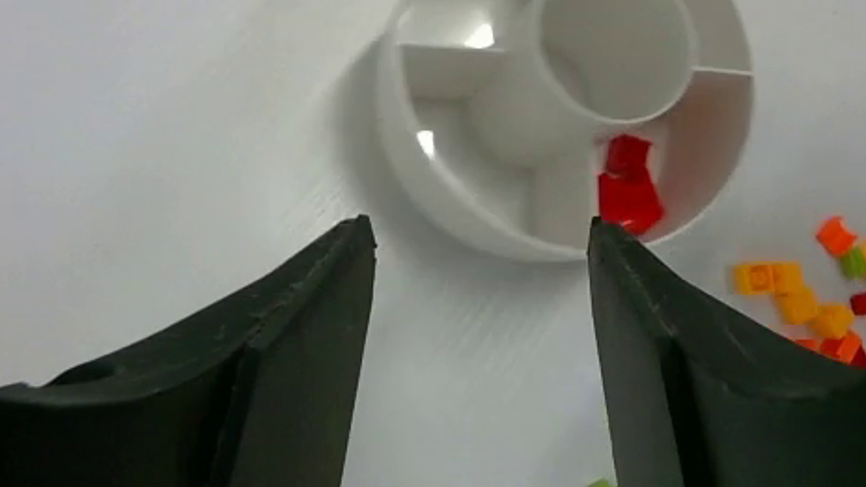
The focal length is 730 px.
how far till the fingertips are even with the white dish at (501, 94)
11.7 cm

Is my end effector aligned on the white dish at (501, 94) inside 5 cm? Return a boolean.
false

